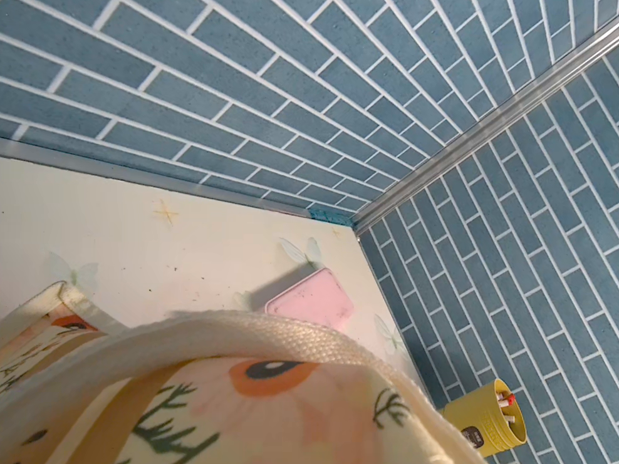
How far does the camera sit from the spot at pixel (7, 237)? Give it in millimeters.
About 423mm.
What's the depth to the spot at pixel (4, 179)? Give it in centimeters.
About 45.2cm.
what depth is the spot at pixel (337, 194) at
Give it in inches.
About 34.0in.
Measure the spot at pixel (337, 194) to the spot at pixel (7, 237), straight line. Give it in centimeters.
About 54.0cm.
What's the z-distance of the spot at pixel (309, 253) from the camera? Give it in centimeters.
About 74.5cm.
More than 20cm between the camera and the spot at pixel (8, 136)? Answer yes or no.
Yes.
